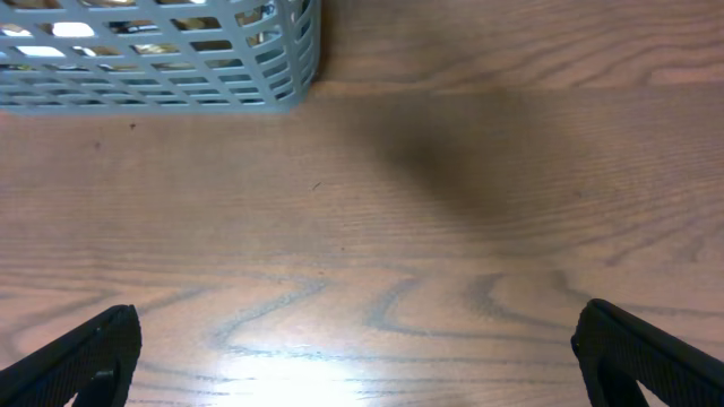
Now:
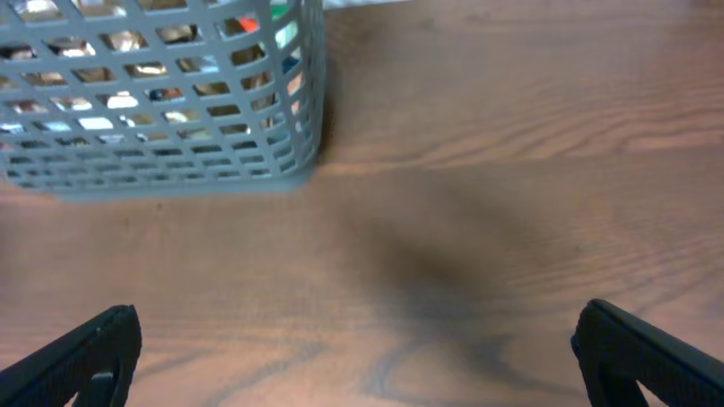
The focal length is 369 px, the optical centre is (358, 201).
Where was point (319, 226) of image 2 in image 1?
[318, 157]
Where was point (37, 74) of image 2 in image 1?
out of view
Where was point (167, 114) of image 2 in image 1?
[138, 46]
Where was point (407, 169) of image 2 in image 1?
[414, 91]
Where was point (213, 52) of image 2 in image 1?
out of view
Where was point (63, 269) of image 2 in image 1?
[37, 198]
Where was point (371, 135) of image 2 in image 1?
[374, 44]
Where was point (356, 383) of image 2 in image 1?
[359, 316]
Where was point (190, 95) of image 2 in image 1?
[168, 29]
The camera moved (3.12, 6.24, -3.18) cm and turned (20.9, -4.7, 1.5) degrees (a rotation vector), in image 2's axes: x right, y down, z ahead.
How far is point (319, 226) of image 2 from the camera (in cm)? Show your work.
In image 1: (318, 157)
Lens distortion: small
Without the rotation = (318, 157) rotated by (-20.9, 4.7, -1.5) degrees = (349, 294)
Parallax in y = 294 - 226 = 68 px
Pixels from centre = 294 - 201 = 93 px
Depth = (focal length * move down - pixels from centre * move ahead) / parallax = (369 * 6.24 - 93 * (-3.18)) / 68 = (2302.56 - (-295.74)) / 68 = 2598.3 / 68 = 38.2 cm
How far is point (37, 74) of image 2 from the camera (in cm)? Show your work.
In image 1: out of view, so can't triangulate
Depth by eye: about 24.4 cm
